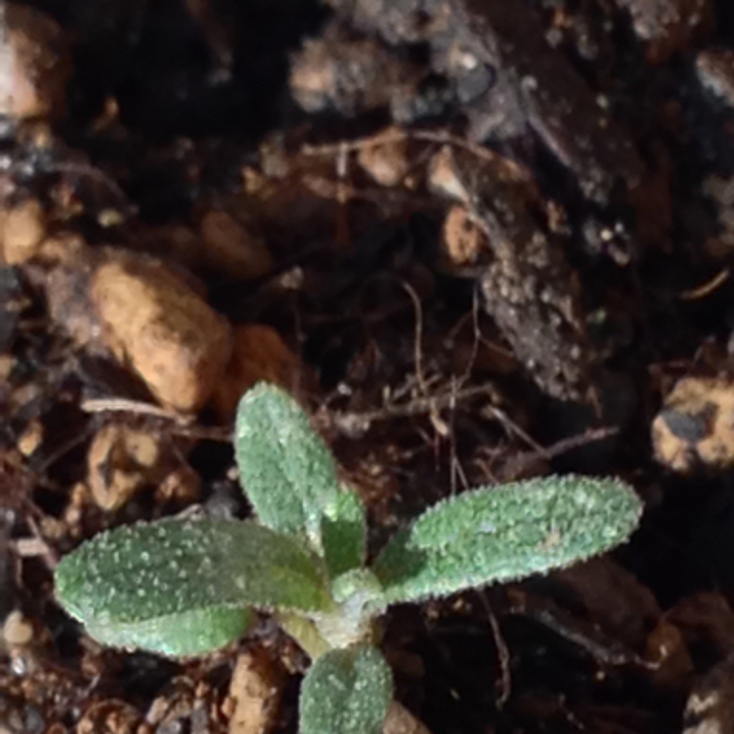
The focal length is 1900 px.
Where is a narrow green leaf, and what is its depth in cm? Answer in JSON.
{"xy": [506, 535], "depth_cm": 8.2}
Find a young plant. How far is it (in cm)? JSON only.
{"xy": [321, 568], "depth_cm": 8.6}
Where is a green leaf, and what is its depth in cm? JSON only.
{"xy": [184, 583], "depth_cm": 8.1}
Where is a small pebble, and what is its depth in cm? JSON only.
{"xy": [160, 330], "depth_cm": 9.1}
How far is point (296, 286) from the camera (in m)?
0.099
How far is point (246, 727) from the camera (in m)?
0.087
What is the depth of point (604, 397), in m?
0.098
